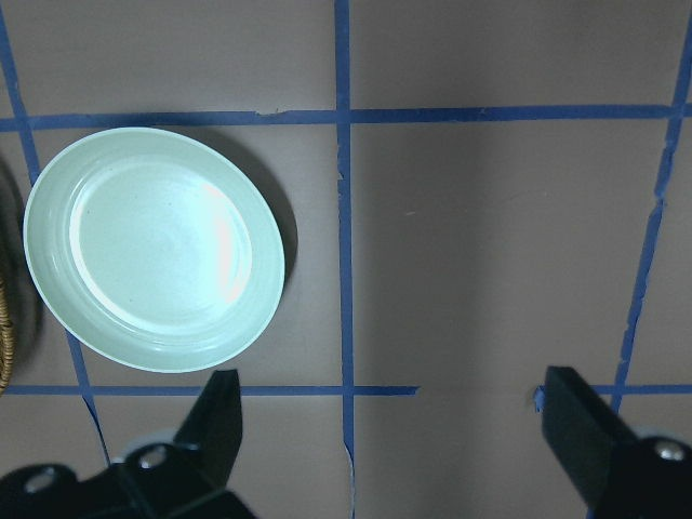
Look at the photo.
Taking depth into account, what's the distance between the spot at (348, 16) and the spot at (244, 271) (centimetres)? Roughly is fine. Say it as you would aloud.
Twenty centimetres
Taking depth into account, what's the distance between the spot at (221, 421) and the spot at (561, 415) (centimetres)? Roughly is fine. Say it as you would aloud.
Nine centimetres
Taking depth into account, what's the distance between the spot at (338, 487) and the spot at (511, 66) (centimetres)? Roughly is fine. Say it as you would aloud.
Forty centimetres
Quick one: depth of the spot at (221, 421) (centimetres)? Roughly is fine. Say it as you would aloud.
Twelve centimetres
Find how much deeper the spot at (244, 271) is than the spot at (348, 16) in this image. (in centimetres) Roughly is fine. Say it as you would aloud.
Six centimetres
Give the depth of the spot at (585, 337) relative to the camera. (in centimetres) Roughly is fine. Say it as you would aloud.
Forty-two centimetres
